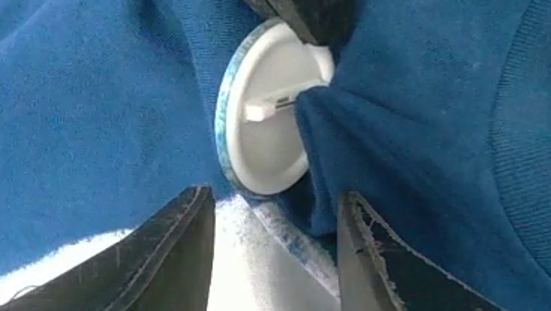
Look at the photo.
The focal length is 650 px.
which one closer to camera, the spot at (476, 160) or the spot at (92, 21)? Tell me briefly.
Closer: the spot at (476, 160)
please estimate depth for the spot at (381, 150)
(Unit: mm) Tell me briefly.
That's 147 millimetres.
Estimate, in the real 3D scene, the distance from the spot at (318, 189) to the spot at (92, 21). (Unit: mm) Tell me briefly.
That's roughly 75 millimetres.
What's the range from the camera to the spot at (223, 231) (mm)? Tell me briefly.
177 millimetres.
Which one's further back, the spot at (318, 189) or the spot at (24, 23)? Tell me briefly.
It would be the spot at (24, 23).
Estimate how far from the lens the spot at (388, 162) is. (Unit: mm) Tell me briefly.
The depth is 147 millimetres.
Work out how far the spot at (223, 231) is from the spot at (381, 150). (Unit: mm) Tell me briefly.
About 53 millimetres, straight-line.
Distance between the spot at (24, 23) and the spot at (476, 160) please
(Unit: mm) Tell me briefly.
~132 millimetres
